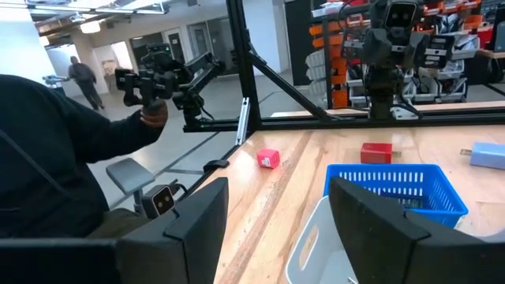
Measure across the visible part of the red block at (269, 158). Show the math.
Actual span ≈ 4.9 cm
Edge pixels: (256, 158), (279, 158)
Apparent span = 279 − 256 = 23 px
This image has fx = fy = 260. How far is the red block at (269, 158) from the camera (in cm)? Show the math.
Depth = focal length × actual span ÷ apparent span = 260 × 4.9 ÷ 23 = 55.4 cm
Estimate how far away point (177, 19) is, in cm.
427.7
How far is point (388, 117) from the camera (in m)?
0.639
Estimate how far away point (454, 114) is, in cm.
60.3
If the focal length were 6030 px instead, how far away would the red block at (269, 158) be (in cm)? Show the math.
Depth = focal length × actual span ÷ apparent span = 6030 × 4.9 ÷ 23 = 1284.7 cm
